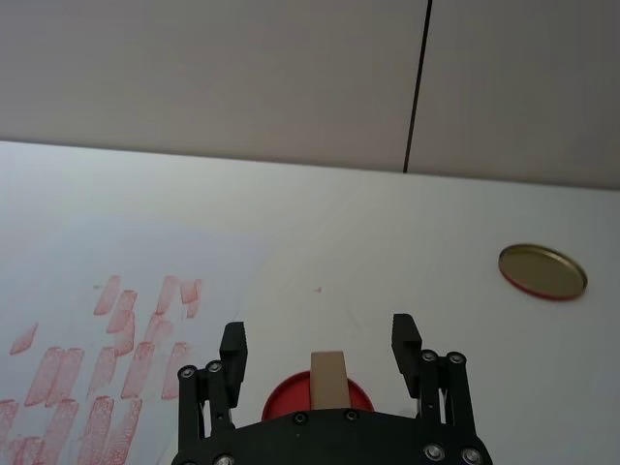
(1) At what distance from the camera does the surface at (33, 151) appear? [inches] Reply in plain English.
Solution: Estimated at 19.9 inches.
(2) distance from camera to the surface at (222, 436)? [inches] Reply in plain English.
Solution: I'd say 4.2 inches.
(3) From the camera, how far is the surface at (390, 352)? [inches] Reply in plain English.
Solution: Looks like 10.4 inches.
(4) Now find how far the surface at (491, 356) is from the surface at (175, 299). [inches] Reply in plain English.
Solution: Estimated: 9.3 inches.
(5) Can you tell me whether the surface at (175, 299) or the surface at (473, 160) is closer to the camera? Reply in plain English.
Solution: The surface at (175, 299) sits closer.
